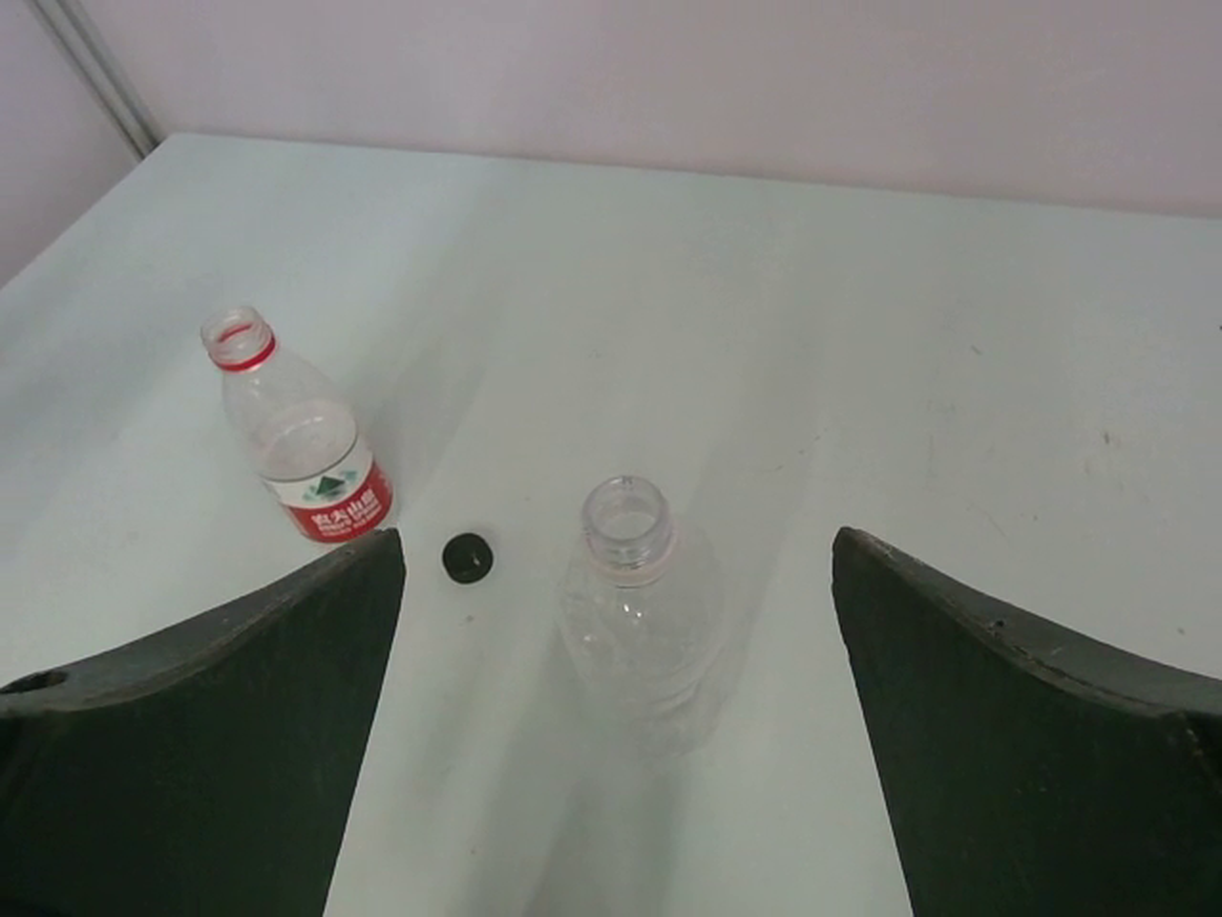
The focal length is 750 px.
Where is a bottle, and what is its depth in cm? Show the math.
Location: (294, 425)
Opposite edges: (245, 447), (340, 397)
Apparent size = √((340 - 245)² + (447 - 397)²) = 107 px
True size ≈ 5.5 cm
Distance = focal length · true size / apparent size = 750 · 5.5 / 107 = 38.6 cm
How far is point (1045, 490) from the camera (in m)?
0.448
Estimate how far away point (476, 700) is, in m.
0.411
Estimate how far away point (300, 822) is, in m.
0.103
